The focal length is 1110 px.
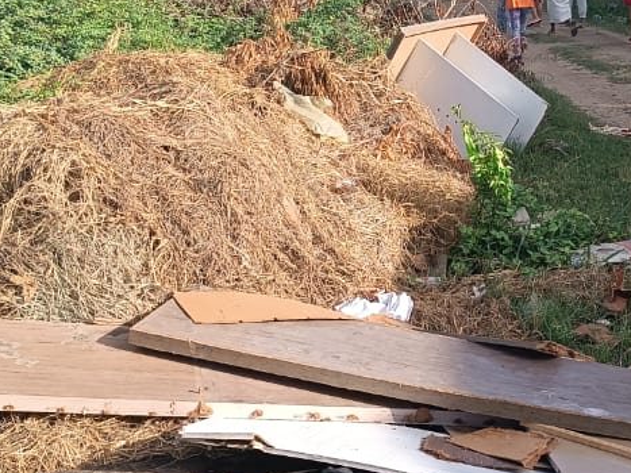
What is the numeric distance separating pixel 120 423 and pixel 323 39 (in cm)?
485

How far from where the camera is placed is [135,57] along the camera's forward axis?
6.23 m

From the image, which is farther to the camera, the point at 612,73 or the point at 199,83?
the point at 612,73

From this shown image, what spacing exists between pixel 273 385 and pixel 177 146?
164cm

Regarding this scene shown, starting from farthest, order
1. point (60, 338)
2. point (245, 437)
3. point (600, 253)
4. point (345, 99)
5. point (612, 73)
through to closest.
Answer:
point (612, 73) → point (345, 99) → point (600, 253) → point (60, 338) → point (245, 437)

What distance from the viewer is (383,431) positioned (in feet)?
11.9

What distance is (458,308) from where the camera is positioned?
5.02m

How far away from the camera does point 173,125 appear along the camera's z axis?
5337 mm

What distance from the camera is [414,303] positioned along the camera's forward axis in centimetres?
508

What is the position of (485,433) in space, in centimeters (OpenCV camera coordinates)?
(55, 63, 353)

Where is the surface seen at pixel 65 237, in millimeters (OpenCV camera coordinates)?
(-1014, -1, 4713)

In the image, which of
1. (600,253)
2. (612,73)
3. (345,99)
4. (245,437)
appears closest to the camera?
(245,437)

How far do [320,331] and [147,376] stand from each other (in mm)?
665

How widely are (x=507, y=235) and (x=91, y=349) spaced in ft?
8.03

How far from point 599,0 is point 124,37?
13.5 metres

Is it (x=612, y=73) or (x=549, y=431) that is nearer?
(x=549, y=431)

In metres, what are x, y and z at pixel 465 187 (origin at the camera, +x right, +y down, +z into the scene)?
(0.87, -0.29, 6.39)

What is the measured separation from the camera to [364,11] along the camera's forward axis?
10851 mm

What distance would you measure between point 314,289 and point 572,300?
46.8 inches

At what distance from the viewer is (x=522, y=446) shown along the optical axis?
11.3 feet

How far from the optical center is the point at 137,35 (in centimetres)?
826

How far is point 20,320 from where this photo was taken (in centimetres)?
446
